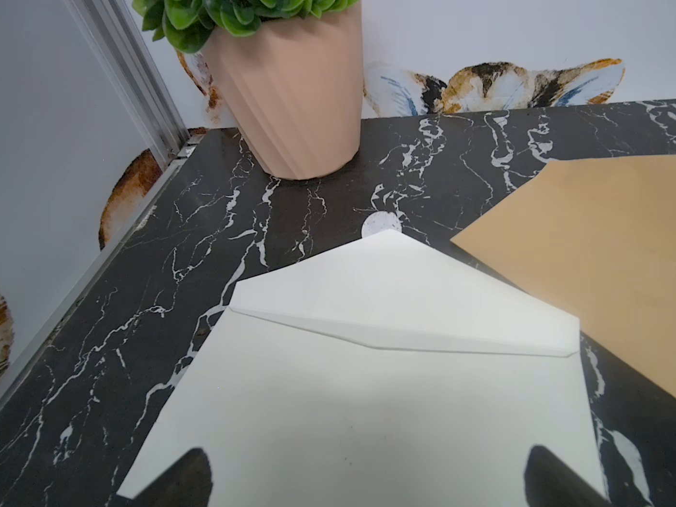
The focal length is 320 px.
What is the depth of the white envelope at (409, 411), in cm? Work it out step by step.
Real size ≈ 22.0 cm
Edge pixels: (203, 345), (601, 473)
Size in pixels = √((601 − 203)² + (473 − 345)²) = 418 px
Distance from the camera = focal length × real size / size in pixels = 320 × 22.0 / 418 = 16.8 cm
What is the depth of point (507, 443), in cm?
15.3
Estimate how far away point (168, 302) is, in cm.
23.0
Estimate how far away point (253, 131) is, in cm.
27.0
